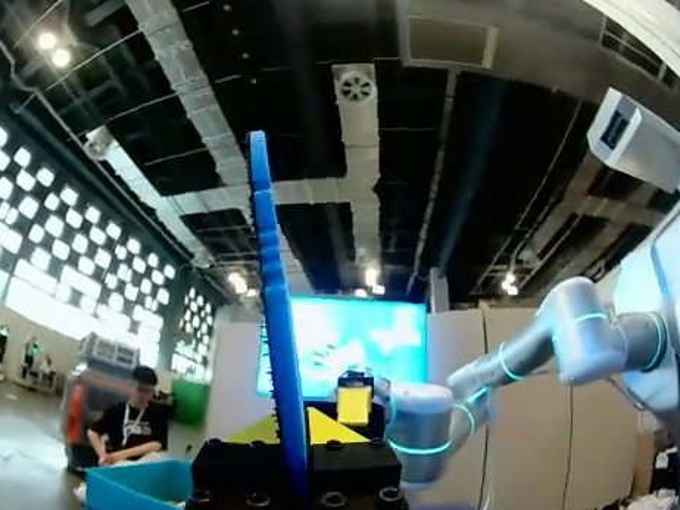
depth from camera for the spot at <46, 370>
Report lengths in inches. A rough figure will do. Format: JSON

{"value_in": 163}

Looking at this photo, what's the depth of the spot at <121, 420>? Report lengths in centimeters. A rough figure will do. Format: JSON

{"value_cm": 173}

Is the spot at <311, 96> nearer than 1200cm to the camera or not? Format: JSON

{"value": true}

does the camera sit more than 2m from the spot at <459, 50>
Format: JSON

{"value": true}

